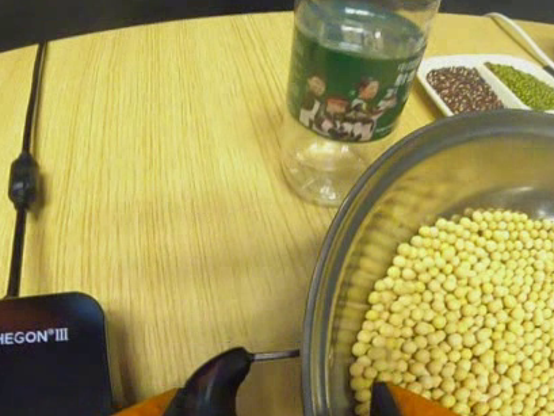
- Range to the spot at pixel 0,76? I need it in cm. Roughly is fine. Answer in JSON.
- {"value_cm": 32}
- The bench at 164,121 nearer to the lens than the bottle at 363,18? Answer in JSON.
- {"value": false}
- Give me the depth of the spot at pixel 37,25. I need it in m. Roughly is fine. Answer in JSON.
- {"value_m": 0.34}
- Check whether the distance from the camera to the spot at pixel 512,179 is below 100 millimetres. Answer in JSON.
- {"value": false}
